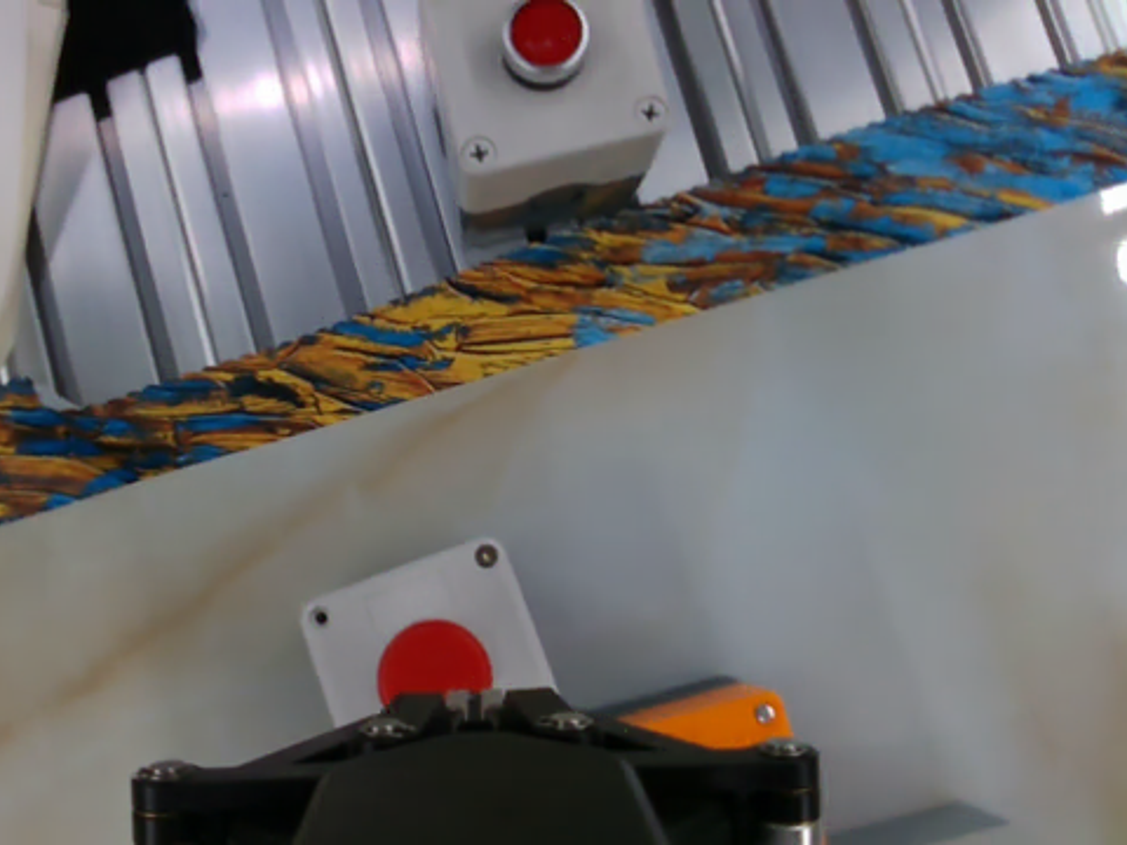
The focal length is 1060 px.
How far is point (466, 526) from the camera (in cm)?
42.4
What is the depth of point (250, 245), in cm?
44.1
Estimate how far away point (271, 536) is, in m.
0.42
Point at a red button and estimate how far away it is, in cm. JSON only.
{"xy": [435, 660], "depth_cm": 32.1}
